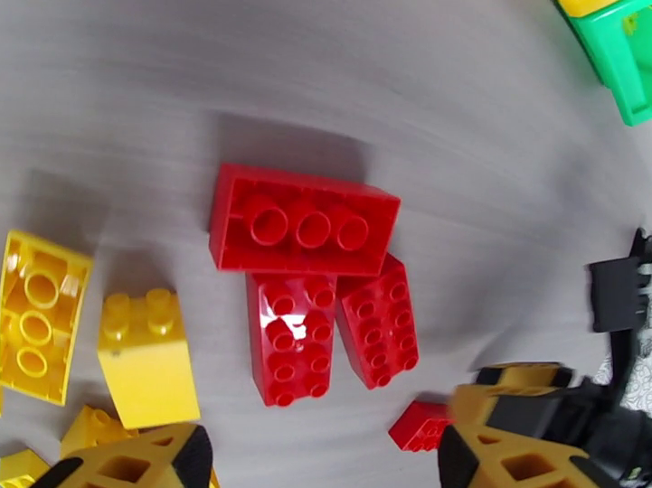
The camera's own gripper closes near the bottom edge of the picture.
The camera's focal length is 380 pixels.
jaw tip to the lone red brick distance (centimeters): 16.8
